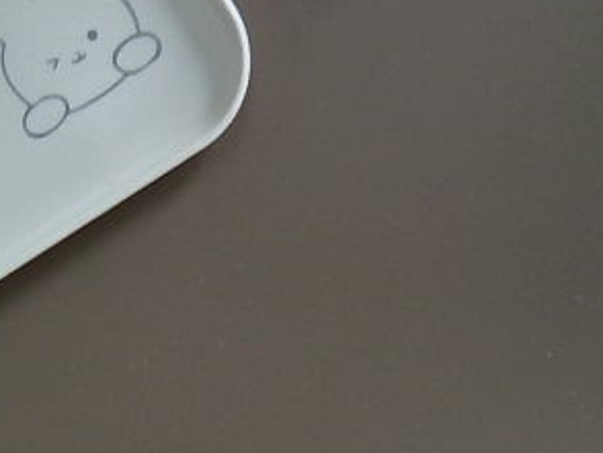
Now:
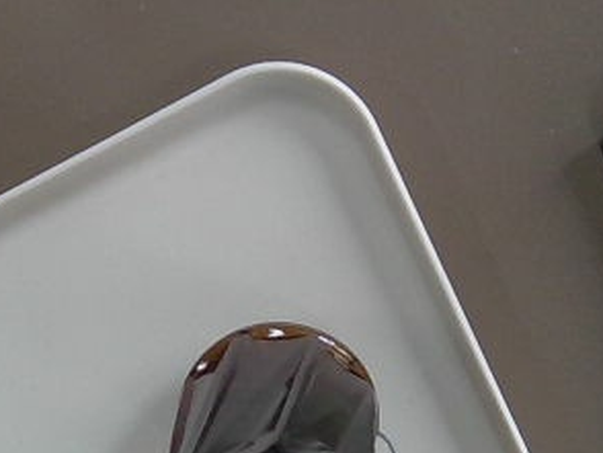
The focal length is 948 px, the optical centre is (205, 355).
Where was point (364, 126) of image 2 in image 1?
out of view
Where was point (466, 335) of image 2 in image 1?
out of view
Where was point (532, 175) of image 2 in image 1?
out of view
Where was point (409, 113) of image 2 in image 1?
out of view
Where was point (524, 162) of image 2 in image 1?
out of view
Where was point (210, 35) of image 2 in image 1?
out of view
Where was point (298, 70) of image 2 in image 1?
out of view
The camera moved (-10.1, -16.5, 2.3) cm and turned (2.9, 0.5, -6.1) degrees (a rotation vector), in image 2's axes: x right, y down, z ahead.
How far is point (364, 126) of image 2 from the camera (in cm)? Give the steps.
In image 1: out of view, so can't triangulate
Estimated depth ≈ 29.6 cm
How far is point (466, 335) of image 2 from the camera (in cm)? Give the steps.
In image 1: out of view, so can't triangulate
Estimated depth ≈ 30.3 cm
